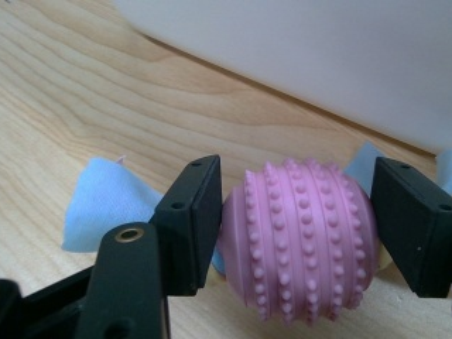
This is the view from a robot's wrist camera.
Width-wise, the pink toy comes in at 0.047 m.
